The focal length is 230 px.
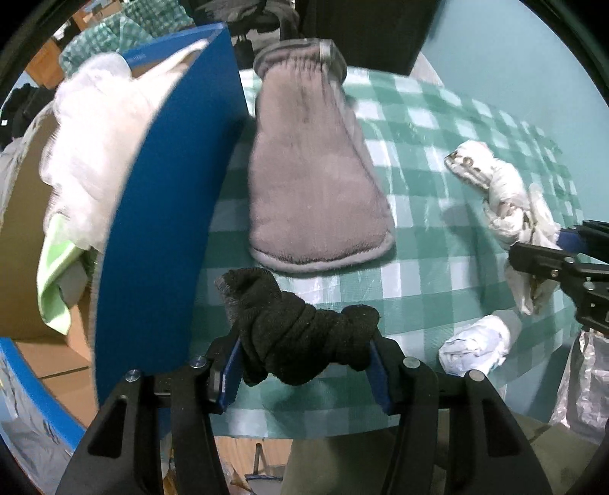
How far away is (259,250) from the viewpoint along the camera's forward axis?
15.5 cm

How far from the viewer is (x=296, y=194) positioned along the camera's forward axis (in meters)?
0.14

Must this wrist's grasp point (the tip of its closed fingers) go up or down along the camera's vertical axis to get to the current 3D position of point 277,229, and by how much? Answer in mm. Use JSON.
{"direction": "up", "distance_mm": 52}

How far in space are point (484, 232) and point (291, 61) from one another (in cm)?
22.4

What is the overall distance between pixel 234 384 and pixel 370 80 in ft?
0.94

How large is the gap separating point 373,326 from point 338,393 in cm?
7.7

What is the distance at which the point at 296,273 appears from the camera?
0.517 ft

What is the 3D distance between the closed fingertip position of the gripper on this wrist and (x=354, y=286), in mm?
46

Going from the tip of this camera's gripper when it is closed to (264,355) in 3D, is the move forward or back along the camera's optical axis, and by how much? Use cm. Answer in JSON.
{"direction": "back", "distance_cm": 4.1}

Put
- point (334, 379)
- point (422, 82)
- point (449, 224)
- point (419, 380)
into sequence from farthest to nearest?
point (422, 82), point (449, 224), point (334, 379), point (419, 380)

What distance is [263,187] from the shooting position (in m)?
0.14

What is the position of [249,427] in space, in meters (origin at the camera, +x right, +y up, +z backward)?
(-0.040, -0.125, -0.136)

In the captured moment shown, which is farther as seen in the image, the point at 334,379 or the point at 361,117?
the point at 361,117

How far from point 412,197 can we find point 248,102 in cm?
17.5

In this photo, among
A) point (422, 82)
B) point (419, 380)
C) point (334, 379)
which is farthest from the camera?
point (422, 82)

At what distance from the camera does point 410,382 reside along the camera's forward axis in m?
0.07

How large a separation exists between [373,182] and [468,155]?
0.253ft

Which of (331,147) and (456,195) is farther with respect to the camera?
(456,195)

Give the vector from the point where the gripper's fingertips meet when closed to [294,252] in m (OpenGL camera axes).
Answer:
(-0.005, 0.037, -0.021)

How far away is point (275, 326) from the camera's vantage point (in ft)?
0.30

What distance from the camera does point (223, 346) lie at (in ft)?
0.29

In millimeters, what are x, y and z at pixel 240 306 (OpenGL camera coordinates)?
(-27, -22, -98)

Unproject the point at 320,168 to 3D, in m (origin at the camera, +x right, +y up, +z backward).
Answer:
(0.012, 0.058, -0.147)

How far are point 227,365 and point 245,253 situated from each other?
0.09 metres

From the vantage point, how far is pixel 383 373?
75 millimetres

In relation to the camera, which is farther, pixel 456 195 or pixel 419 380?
pixel 456 195

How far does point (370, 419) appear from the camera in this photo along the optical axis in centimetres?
13.7
